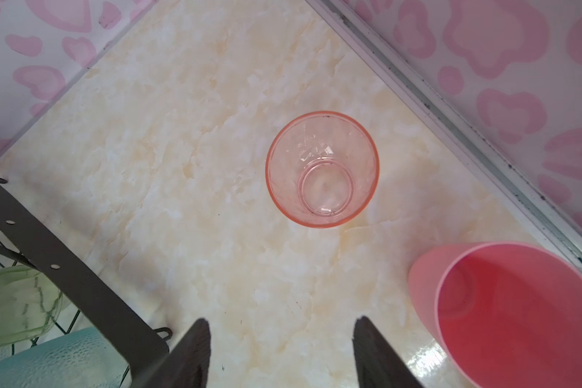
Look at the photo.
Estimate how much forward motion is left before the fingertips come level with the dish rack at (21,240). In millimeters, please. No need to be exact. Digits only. 164
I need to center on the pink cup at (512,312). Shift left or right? right
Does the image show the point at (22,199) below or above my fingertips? above
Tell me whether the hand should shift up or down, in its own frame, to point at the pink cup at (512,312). down
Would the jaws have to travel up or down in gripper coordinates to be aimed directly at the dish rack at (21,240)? down
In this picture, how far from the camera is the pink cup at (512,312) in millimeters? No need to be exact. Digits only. 181
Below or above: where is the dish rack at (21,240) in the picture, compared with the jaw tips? above
